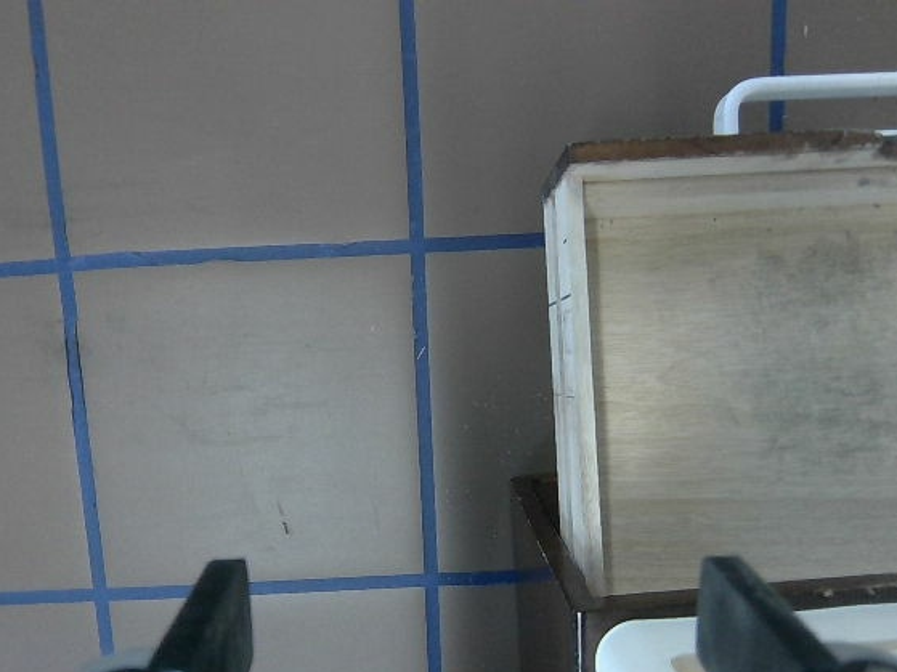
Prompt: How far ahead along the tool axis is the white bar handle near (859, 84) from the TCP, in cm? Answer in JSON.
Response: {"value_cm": 24.0}

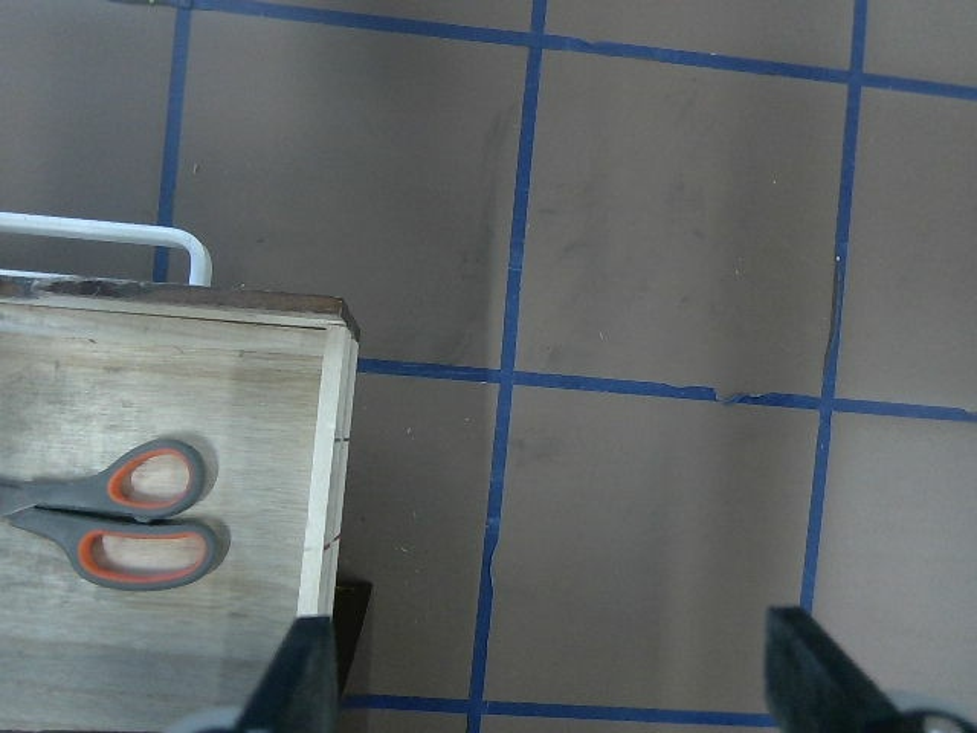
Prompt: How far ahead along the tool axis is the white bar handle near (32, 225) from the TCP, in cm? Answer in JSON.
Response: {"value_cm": 20.0}

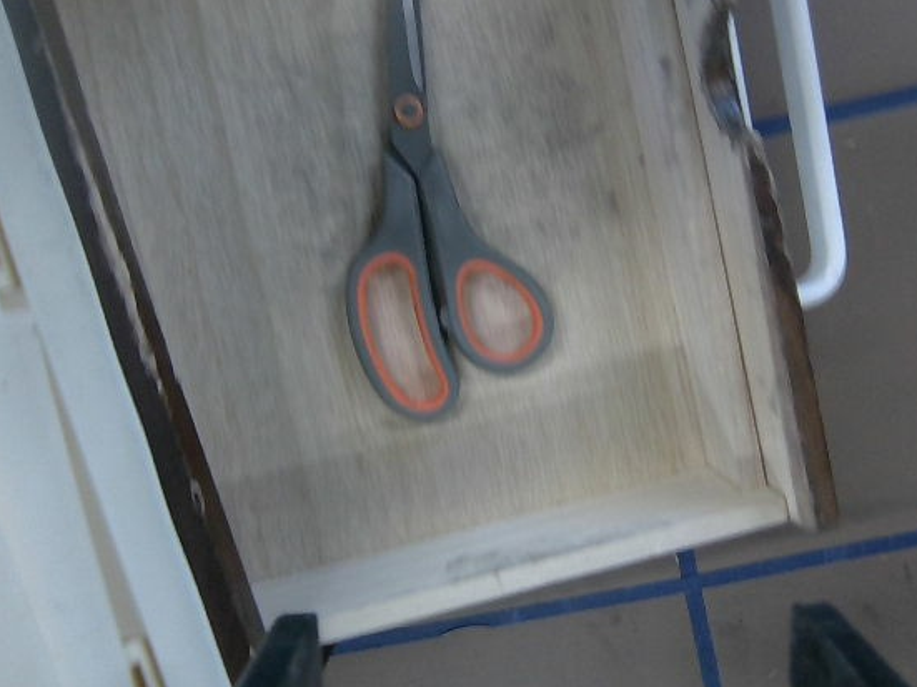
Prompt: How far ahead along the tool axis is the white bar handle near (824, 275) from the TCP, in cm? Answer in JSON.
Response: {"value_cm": 13.2}

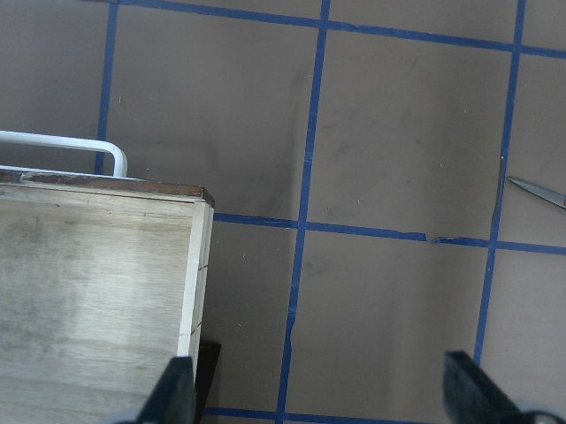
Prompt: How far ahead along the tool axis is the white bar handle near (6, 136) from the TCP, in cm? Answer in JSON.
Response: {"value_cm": 18.9}

